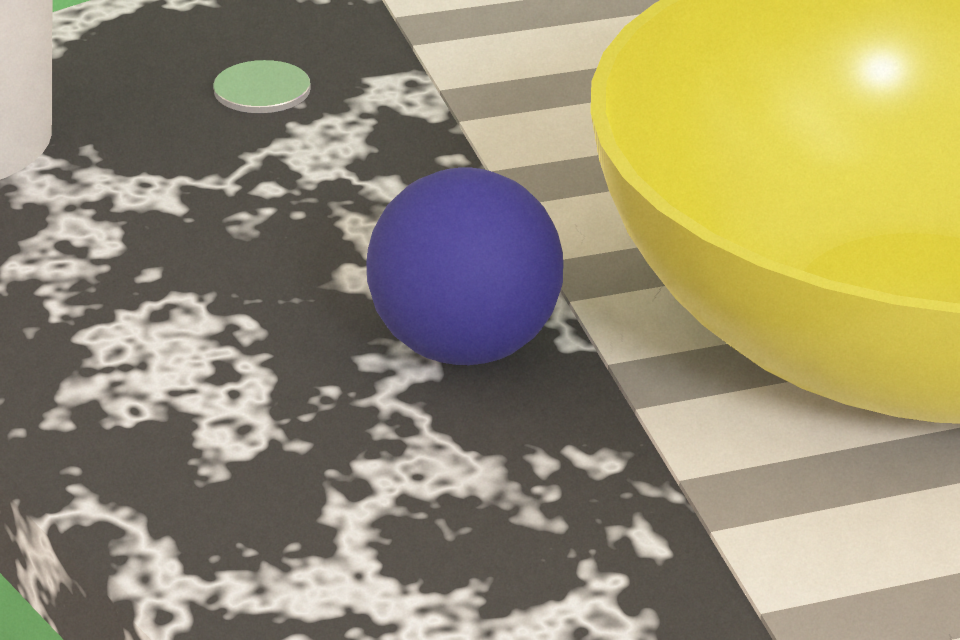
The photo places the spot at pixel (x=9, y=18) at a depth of 54 cm.
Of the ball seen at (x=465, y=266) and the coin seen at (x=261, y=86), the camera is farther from the coin.
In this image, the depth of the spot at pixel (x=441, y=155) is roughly 57 cm.
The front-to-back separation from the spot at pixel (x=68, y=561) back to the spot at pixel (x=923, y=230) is 8 cm.
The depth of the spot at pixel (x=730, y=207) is 53 cm.
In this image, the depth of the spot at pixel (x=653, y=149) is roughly 51 cm.
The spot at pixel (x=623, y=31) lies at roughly 51 cm from the camera.
